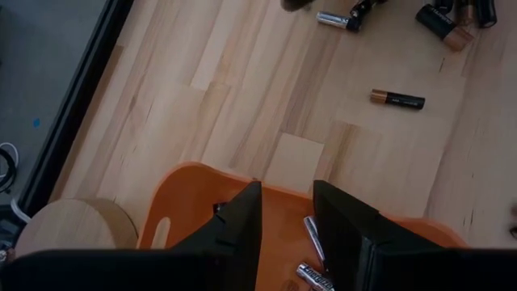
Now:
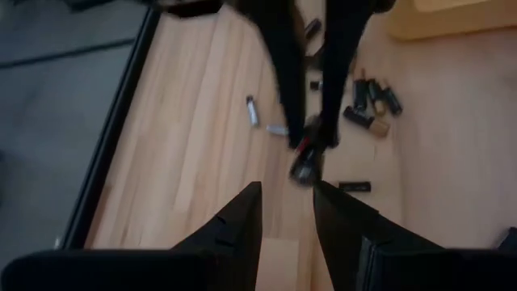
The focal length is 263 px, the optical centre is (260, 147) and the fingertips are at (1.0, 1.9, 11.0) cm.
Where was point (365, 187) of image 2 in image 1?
[416, 103]
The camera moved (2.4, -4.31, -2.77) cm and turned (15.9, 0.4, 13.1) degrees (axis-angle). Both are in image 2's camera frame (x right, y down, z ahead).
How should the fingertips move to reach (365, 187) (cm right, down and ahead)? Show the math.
In image 1: (416, 103)
Lens distortion: small
With the camera's turn undone = (416, 103) rotated by (-15.9, -0.4, -13.1) degrees = (404, 143)
Parallax in y = 143 − 187 = -44 px
Pixels from centre = 143 − 147 = -4 px
Depth = (focal length × move down − pixels from centre × move ahead) / parallax = (263 × (-4.31) − (-4) × (-2.77)) / (-44) = (-1133.53 − 11.08) / (-44) = -1144.61 / (-44) = 26.0 cm
Right of the camera = (x − centre x) × depth / focal length = (365 − 260) × 26.0 / 263 = 10.4 cm
Down from the camera = (y − centre y) × depth / focal length = (187 − 147) × 26.0 / 263 = 4.0 cm
Offset = (right, down, depth) − fingertips = (10.4, 4.0, 26.0) − (1.0, 1.9, 11.0) = (9.4, 2.1, 15.0) cm
Would closing now pinch that exact spot? no
